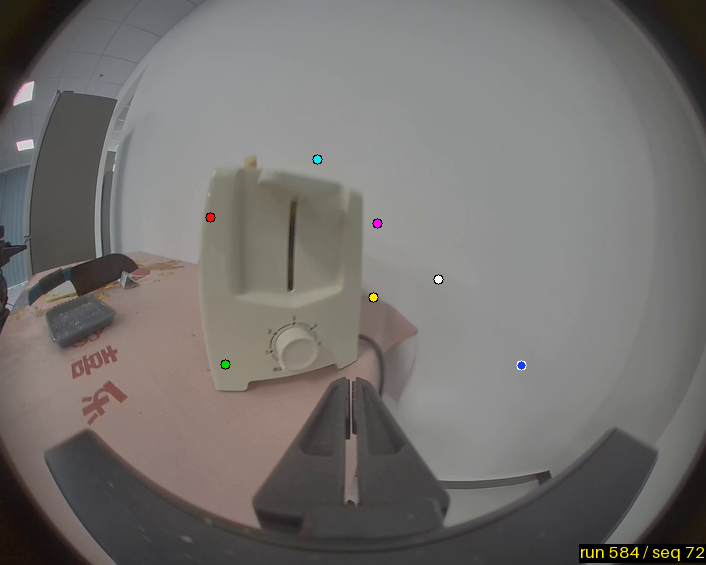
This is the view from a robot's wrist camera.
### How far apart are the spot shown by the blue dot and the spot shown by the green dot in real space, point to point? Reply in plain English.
Approximately 50.9 centimeters.

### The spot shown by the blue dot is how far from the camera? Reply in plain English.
About 30.7 centimeters from the camera.

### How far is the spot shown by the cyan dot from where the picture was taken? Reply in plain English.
About 35.4 centimeters.

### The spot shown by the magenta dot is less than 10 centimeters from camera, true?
no

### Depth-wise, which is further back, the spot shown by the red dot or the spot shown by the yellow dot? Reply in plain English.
My answer is the spot shown by the yellow dot.

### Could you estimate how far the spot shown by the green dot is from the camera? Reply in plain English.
Approximately 11.6 centimeters.

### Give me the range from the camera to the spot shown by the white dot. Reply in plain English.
33.9 centimeters, roughly.

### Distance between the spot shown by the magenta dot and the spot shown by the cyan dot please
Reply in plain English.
The distance is about 18.9 centimeters.

